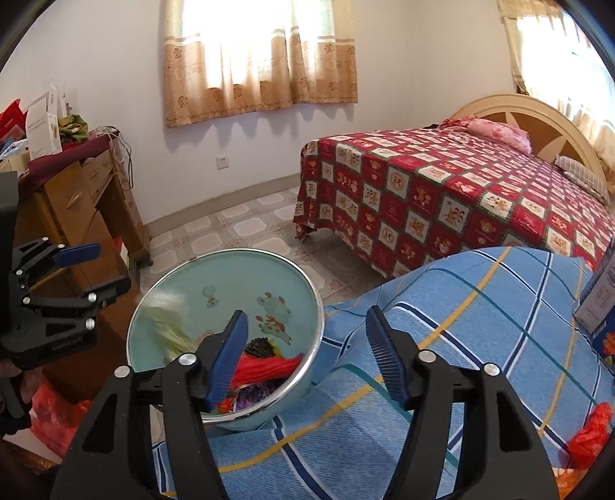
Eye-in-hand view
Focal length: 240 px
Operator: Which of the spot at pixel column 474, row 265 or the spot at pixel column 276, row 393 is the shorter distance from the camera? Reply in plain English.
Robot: The spot at pixel column 276, row 393 sits closer.
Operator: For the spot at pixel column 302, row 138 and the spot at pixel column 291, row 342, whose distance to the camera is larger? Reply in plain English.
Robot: The spot at pixel column 302, row 138 is further.
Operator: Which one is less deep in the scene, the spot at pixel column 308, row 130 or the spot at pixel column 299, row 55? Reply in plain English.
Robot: That would be the spot at pixel column 299, row 55.
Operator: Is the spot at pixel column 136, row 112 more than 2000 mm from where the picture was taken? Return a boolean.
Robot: False
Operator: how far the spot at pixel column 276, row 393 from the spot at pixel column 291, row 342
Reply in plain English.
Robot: Roughly 210 mm.
